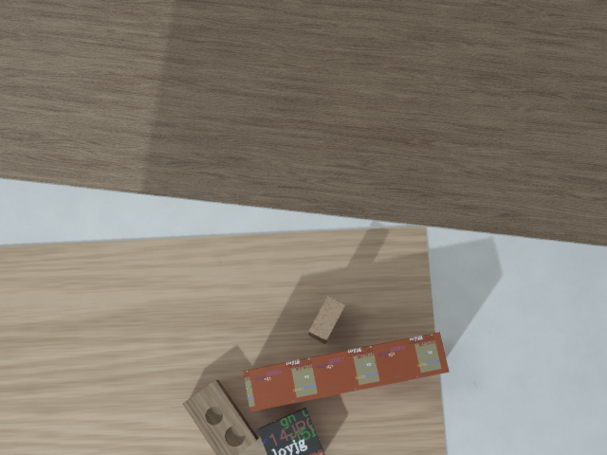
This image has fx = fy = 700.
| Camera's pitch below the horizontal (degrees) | 77 deg |
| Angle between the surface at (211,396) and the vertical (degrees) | 90 deg |
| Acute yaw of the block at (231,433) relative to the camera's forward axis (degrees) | 35 deg |
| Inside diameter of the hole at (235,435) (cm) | 2.4 cm |
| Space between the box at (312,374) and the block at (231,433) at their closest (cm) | 1.7 cm |
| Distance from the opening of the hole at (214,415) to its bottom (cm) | 0.9 cm |
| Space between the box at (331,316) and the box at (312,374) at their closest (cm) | 1.6 cm |
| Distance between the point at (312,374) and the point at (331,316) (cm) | 7.4 cm |
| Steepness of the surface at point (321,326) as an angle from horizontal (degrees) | 0 deg |
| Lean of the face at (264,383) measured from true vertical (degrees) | 90 deg |
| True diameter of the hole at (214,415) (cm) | 2.1 cm |
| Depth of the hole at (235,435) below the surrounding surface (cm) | 0.9 cm |
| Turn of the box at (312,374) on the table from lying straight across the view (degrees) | 11 deg |
